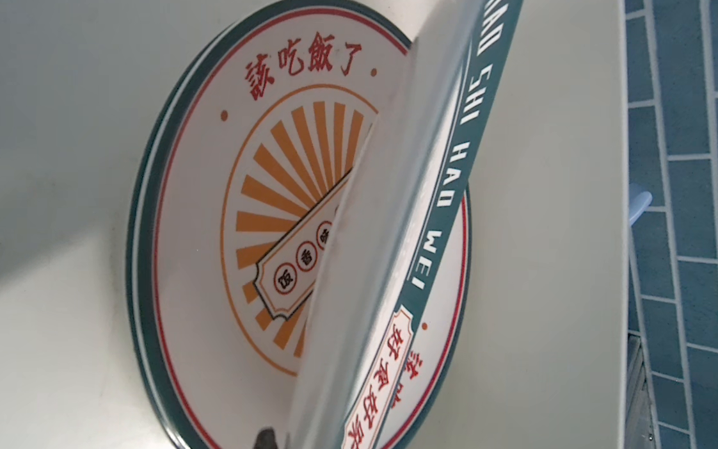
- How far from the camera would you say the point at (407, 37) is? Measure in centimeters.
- 20.7 centimeters
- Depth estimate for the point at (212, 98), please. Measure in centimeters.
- 13.1 centimeters
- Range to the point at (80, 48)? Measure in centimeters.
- 11.0 centimeters
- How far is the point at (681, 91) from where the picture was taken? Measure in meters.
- 0.514 meters
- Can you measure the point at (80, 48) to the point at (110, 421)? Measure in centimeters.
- 10.5 centimeters
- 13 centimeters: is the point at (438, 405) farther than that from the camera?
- yes
